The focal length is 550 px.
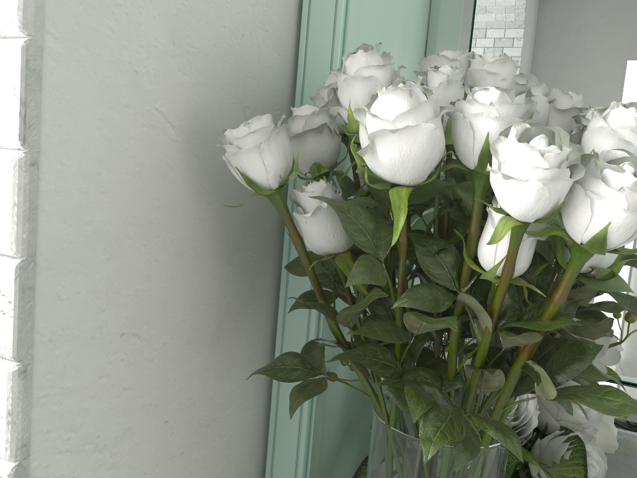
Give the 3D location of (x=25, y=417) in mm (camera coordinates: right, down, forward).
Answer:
(-190, 131, 356)

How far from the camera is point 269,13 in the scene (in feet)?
1.92

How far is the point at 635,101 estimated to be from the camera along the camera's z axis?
89cm

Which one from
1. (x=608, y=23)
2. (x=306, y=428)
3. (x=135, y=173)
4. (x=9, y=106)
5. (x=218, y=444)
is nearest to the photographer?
(x=9, y=106)

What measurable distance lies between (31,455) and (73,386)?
49mm

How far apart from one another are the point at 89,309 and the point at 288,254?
0.98ft

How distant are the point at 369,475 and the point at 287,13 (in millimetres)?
494

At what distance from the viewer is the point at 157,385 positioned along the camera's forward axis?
0.48 meters

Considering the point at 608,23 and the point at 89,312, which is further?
the point at 608,23

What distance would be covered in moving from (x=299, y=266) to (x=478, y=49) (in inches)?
25.6

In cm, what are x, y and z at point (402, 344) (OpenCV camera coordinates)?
(7, 11, 49)

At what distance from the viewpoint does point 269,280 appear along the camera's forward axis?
26.0 inches

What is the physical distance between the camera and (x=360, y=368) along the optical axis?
480 mm

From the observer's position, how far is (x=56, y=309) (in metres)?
0.37

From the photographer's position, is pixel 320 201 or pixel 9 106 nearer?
pixel 9 106

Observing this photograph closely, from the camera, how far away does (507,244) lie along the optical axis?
1.24 feet

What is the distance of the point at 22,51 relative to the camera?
326mm

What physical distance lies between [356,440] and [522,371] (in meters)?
0.51

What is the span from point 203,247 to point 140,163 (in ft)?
0.39

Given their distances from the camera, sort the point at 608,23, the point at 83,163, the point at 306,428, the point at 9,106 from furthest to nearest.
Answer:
the point at 608,23
the point at 306,428
the point at 83,163
the point at 9,106

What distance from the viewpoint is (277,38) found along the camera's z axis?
1.99 ft

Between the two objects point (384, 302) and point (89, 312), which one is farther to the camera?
point (384, 302)

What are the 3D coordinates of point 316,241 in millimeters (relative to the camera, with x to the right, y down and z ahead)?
(-1, 21, 448)
